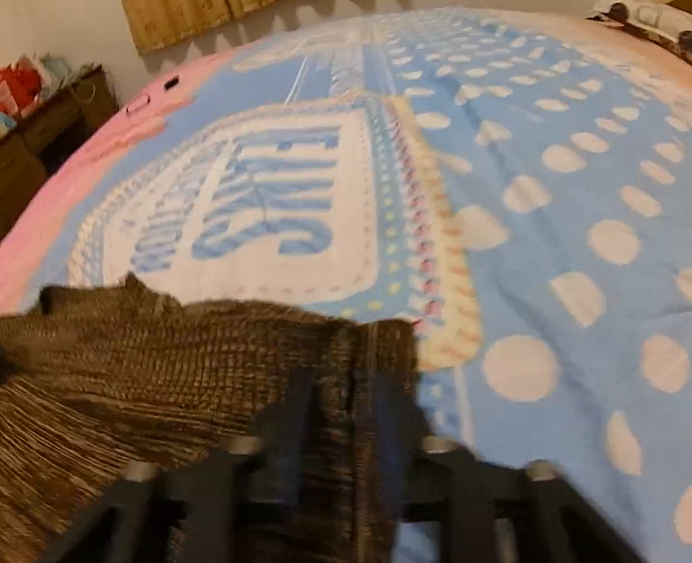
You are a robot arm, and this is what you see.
sensor-to-bed located at [575, 221] distance: 16.3cm
range the spot at pixel [315, 26] to the spot at pixel [168, 252]: 97.0cm
the spot at pixel [504, 417] depth estimate: 11.4cm
